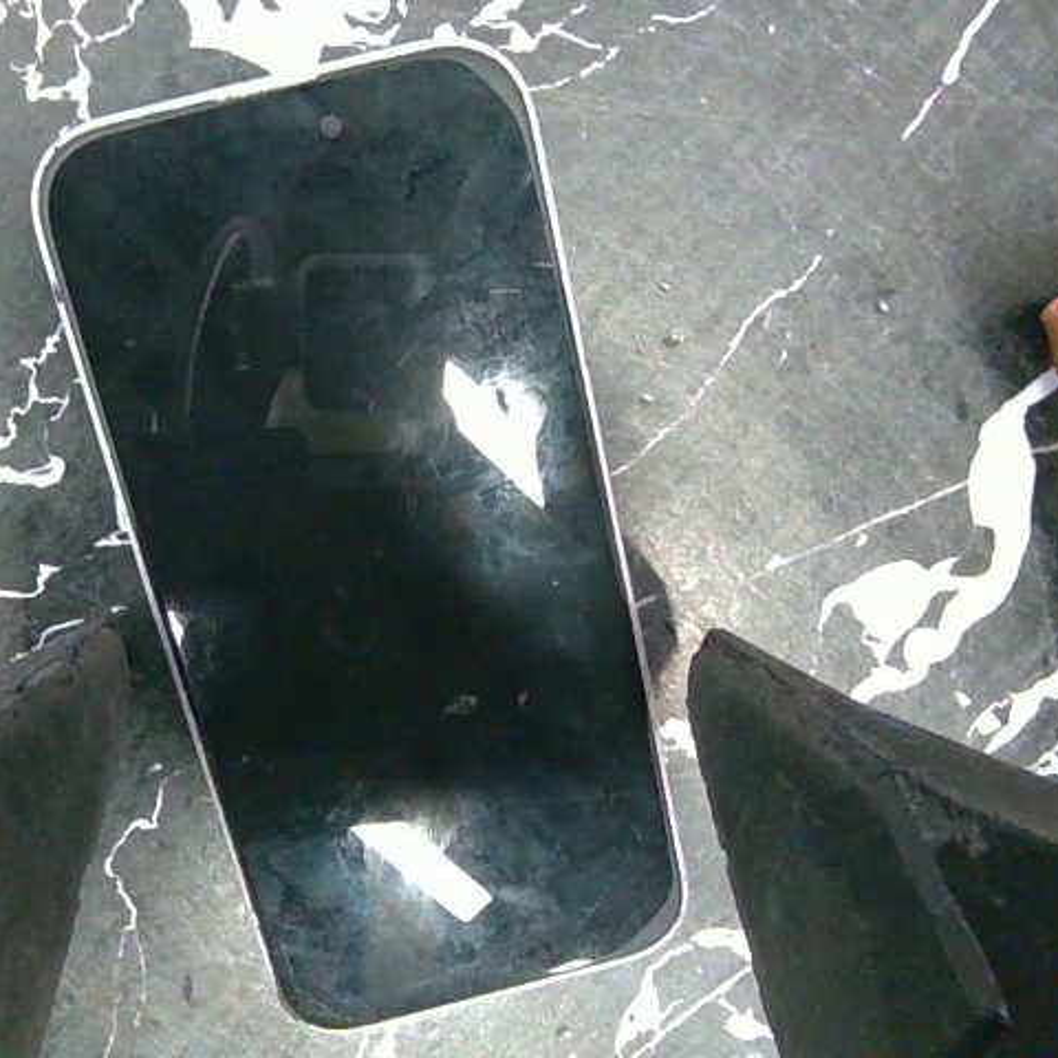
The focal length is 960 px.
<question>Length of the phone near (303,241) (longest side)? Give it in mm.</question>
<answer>roughly 148 mm</answer>
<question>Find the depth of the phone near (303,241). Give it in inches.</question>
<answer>roughly 5.4 in</answer>
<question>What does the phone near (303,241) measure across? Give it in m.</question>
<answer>roughly 0.072 m</answer>
